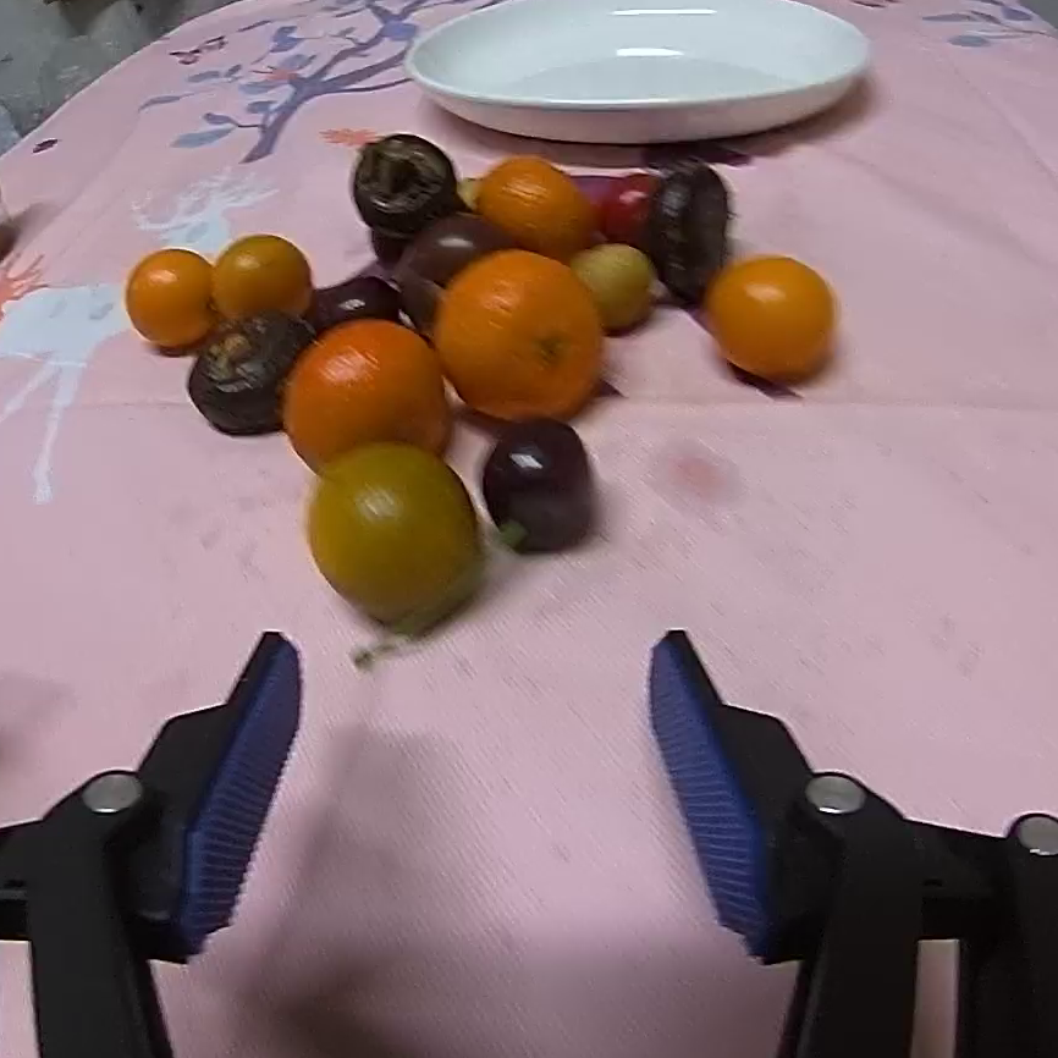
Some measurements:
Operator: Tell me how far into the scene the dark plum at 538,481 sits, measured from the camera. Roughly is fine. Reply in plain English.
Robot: It's 6in away.
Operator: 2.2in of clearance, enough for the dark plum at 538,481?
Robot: yes
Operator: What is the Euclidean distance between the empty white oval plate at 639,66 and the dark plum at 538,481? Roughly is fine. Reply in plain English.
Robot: Roughly 13in in a straight line.
